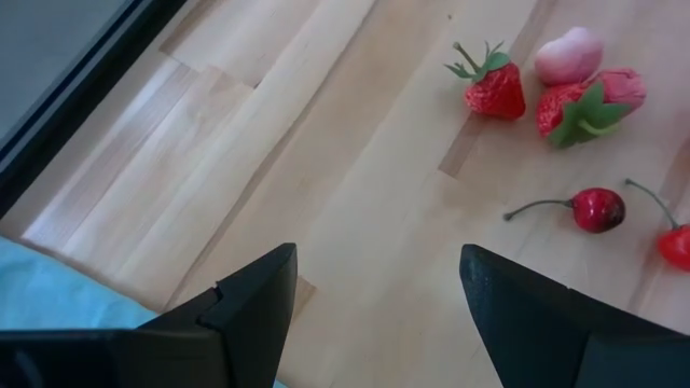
The red cherry @ <597, 205> sits, compared with the teal cloth @ <54, 298>, to the right in the photo.
To place the strawberry @ <494, 98> at the teal cloth @ <54, 298>, the robot would have to move it horizontally to the left in the image.
